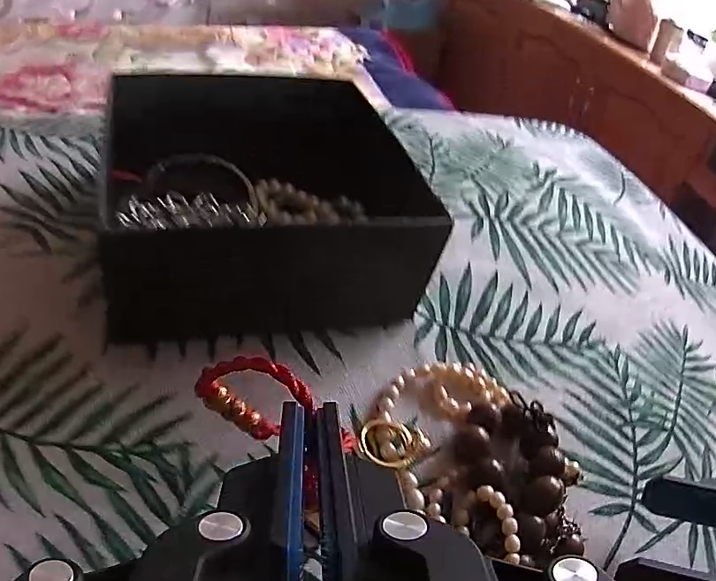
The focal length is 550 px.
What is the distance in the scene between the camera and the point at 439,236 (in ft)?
0.66

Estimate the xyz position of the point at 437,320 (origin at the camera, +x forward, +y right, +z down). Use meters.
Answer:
(0.244, 0.036, 0.014)

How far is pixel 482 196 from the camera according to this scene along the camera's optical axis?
33.6 cm

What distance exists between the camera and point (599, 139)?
4.475ft

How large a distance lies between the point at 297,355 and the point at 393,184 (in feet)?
0.29

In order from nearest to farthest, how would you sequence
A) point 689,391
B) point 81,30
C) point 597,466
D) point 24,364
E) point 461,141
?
point 24,364, point 597,466, point 689,391, point 461,141, point 81,30

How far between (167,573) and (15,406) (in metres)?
0.13

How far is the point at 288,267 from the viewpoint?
0.615 feet

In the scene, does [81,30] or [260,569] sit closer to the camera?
[260,569]

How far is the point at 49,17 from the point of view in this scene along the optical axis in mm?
1551

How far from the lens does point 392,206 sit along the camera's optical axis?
0.24 m

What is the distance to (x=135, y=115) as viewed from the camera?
0.791ft

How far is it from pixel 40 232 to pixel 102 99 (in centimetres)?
80.7

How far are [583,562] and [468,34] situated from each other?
1.93m

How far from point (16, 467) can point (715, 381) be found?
1.121 feet

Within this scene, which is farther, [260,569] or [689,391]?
[689,391]

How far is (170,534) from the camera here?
0.07 m

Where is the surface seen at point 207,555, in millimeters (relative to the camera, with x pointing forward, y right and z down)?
(70, -21, 39)

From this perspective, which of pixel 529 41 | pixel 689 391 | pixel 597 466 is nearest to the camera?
pixel 597 466

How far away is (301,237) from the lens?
0.18 metres

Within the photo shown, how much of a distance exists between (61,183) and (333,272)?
0.528ft

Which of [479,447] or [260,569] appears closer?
[260,569]

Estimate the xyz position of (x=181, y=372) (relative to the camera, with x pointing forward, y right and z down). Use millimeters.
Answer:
(190, -64, 30)
